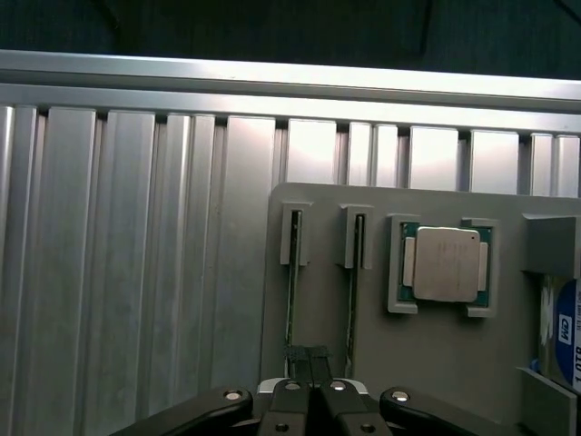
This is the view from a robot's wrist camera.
viewer distance to the square silver processor at (446, 265)	0.207 meters
depth reading for the point at (343, 388)	0.097 meters
3D dist the square silver processor at (446, 265) to the holder at (381, 354)	0.067 meters
depth reading for the holder at (381, 354)	0.219 meters
the point at (166, 92) camera range	0.236 meters
the point at (540, 27) camera depth	1.104 meters
